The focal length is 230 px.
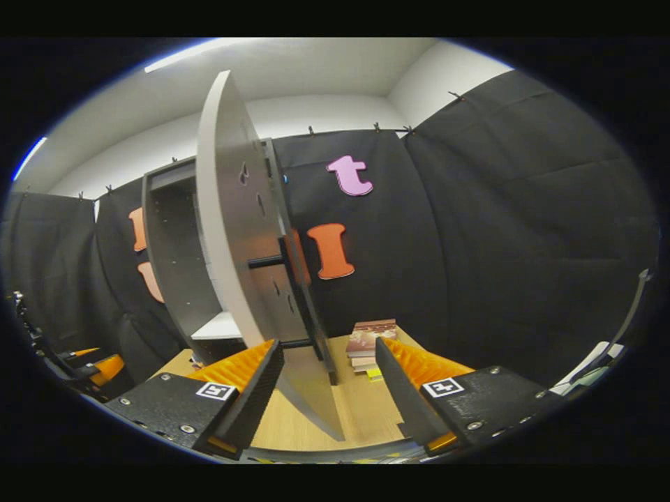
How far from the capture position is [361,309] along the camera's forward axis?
1106mm

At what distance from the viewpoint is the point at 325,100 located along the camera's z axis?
1.72 m

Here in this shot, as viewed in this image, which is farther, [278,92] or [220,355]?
[278,92]

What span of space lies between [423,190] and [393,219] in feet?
0.98

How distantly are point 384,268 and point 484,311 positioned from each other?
62.2 cm

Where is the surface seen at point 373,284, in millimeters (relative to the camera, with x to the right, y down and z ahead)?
(197, 193, 1117)

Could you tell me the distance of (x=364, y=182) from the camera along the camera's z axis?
1141 mm

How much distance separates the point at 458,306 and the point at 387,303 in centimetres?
42.8

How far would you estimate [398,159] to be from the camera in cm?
118.3

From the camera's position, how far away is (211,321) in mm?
720

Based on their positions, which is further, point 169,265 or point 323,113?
point 323,113

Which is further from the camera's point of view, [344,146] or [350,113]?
[350,113]

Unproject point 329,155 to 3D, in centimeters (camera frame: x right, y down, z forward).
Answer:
(-2.8, -60.5, 112.8)

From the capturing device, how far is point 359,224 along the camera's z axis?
1122mm

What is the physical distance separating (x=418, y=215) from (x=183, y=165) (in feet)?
3.72

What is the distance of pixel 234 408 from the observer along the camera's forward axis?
0.193 feet

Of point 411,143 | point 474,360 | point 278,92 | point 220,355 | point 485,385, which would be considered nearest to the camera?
point 485,385

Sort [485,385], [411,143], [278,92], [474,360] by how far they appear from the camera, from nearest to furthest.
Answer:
[485,385] < [474,360] < [411,143] < [278,92]

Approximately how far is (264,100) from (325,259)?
6.172ft

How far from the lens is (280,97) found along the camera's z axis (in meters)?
1.63

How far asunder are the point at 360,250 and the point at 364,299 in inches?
11.25

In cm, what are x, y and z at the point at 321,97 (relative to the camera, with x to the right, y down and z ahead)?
(-11.2, -175.0, 171.2)

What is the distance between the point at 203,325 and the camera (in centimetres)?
67.6
